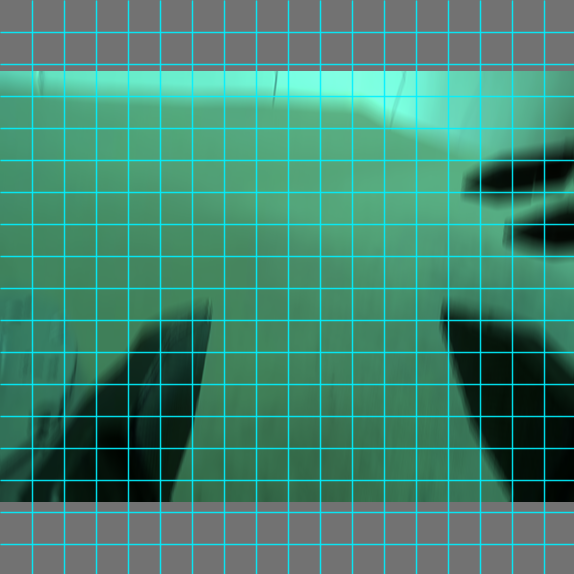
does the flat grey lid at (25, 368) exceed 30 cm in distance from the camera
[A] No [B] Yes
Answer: A
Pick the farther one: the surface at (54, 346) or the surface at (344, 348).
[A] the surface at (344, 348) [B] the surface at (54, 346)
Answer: A
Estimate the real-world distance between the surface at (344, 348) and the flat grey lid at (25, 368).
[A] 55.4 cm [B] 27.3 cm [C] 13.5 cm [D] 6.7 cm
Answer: C
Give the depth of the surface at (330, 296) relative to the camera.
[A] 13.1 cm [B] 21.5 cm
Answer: B
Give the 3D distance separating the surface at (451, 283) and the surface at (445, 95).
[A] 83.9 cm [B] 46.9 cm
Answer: A
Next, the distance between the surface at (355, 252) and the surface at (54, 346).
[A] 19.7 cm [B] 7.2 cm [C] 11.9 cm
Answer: A
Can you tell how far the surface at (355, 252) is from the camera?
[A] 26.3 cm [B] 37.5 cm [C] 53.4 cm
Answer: A
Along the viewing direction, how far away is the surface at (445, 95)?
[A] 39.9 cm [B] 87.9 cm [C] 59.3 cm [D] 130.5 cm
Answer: B
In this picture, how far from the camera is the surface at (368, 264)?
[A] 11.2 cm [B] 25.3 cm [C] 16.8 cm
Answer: B
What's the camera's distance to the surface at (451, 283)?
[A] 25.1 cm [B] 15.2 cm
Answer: A
